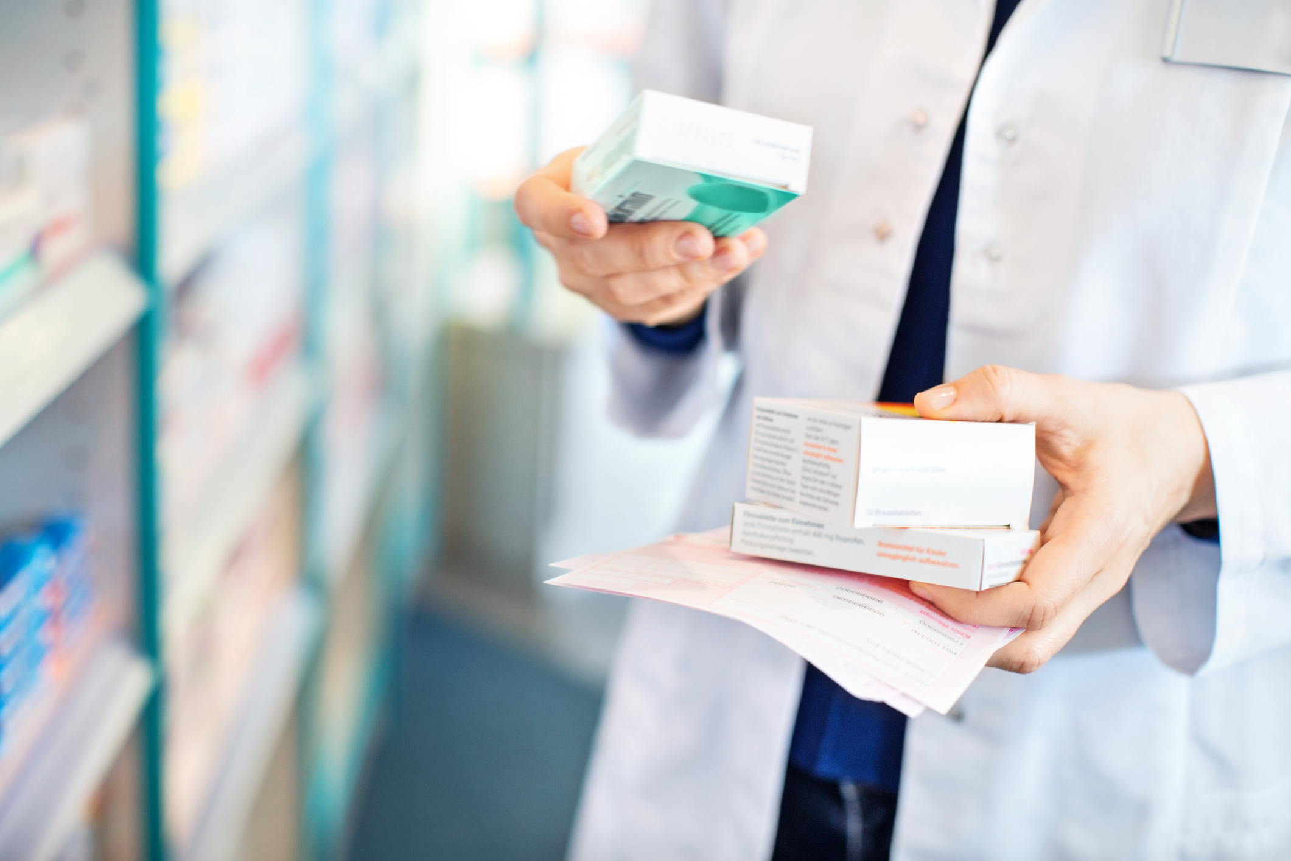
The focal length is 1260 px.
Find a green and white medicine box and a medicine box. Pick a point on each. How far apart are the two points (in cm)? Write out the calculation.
Green and white medicine box: at (695, 165), depth ≈ 39.9 cm
Medicine box: at (886, 549), depth ≈ 43.7 cm
Difference across the image ≈ 14.2 cm
Depth difference = 43.7 − 39.9 = 3.8 cm
Total distance = √(difference across the image² + depth difference²) = √(14.2² + 3.8²) = 14.7 cm
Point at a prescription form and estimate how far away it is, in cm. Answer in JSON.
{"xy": [809, 617], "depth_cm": 41.7}
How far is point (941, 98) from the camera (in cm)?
52.5
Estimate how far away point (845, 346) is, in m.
0.553
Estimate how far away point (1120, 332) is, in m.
0.506
